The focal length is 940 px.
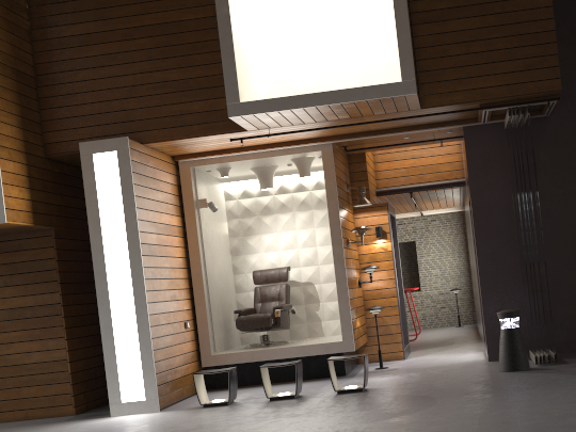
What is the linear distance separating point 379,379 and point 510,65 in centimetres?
397

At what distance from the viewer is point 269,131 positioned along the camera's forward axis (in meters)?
11.1

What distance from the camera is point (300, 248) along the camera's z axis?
1390 cm

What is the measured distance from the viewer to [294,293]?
1384 cm

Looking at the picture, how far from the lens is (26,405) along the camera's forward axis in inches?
448

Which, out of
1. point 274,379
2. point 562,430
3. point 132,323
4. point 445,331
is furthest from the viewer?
point 445,331

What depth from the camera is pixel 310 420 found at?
27.4 feet

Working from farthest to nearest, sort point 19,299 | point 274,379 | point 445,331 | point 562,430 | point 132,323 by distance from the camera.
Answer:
1. point 445,331
2. point 274,379
3. point 19,299
4. point 132,323
5. point 562,430

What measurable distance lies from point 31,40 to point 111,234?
2.60 meters

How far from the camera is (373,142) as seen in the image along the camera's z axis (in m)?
12.9

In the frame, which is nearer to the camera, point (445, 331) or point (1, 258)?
point (1, 258)

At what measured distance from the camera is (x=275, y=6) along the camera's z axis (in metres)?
11.9

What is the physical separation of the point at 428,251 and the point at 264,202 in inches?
323

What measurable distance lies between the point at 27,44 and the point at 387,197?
626cm

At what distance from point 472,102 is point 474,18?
37.0 inches

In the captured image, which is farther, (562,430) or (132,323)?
(132,323)

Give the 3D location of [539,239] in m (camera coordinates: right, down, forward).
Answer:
(2.99, 0.27, 11.06)

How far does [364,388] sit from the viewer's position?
10139 millimetres

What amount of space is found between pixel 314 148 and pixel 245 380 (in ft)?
10.3

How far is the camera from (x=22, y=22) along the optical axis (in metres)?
11.5

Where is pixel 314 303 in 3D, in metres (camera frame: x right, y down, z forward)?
(0.38, 1.28, 13.81)

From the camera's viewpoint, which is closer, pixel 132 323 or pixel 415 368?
pixel 132 323

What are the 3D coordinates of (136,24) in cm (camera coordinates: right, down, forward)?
(-174, -220, 1142)
